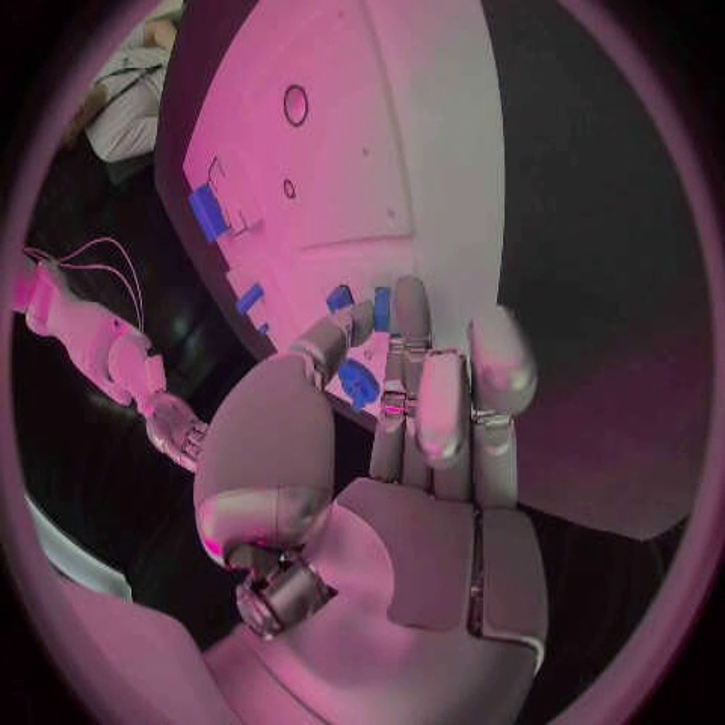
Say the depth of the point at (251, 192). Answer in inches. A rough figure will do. Its depth is about 6 inches.
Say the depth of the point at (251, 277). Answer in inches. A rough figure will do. Its depth is about 10 inches.
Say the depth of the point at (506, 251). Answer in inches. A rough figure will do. Its depth is about 3 inches.
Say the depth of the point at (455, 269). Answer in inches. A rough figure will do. Its depth is about 4 inches.
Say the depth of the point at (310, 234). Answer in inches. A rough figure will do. Its depth is about 6 inches.
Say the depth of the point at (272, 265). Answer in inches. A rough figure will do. Its depth is about 8 inches.
